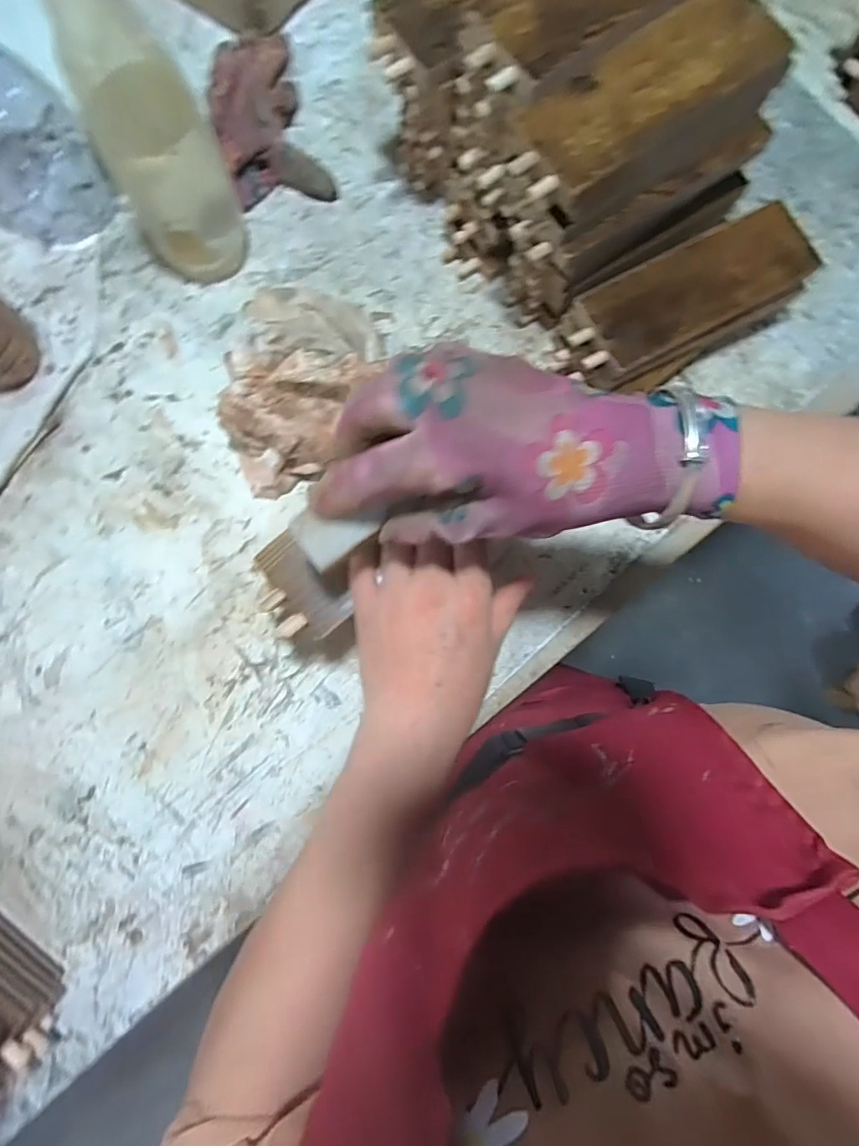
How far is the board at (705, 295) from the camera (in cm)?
40.3
